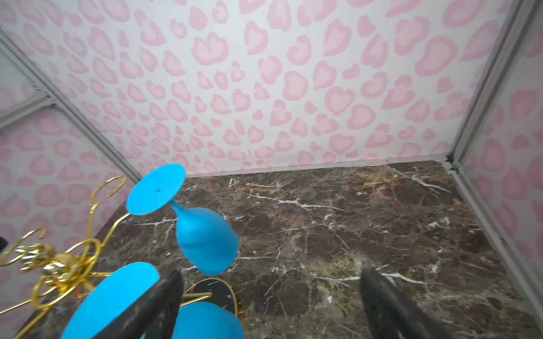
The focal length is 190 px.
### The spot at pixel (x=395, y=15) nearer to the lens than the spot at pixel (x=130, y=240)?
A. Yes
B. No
A

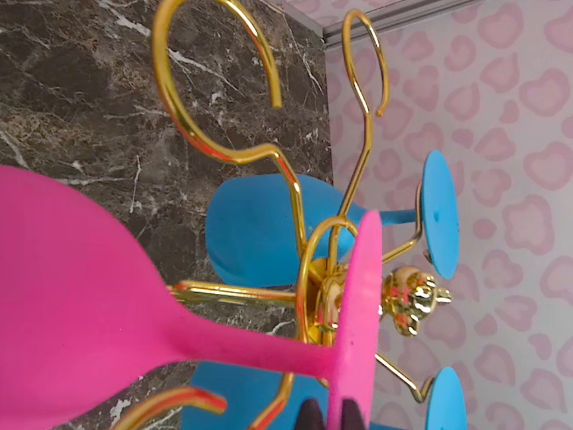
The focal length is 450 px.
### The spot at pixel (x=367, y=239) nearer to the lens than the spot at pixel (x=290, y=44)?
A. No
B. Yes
B

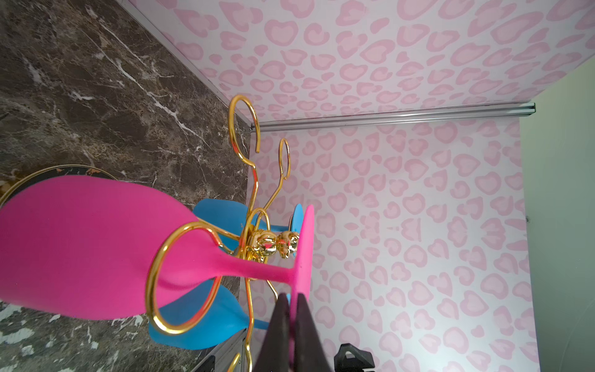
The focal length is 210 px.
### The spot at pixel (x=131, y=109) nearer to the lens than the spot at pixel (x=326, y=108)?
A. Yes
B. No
A

